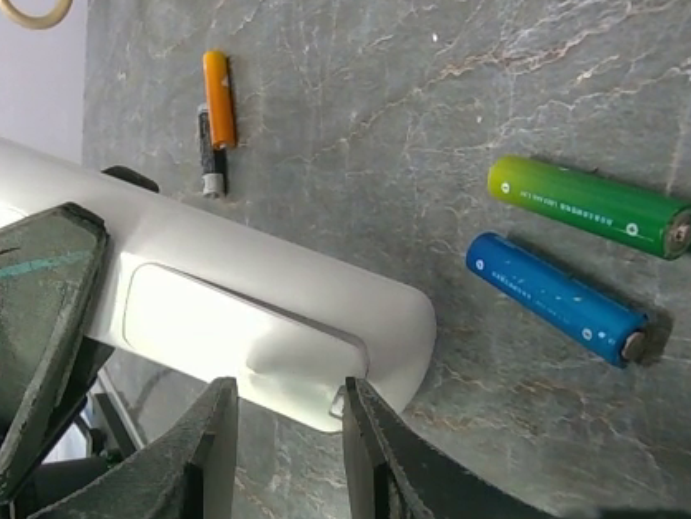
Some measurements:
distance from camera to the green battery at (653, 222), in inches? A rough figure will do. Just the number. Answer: 4
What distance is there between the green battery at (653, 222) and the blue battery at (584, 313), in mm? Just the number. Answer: 21
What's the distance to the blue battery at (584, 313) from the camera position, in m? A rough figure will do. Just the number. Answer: 0.12
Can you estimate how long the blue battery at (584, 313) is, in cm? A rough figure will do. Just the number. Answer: 4
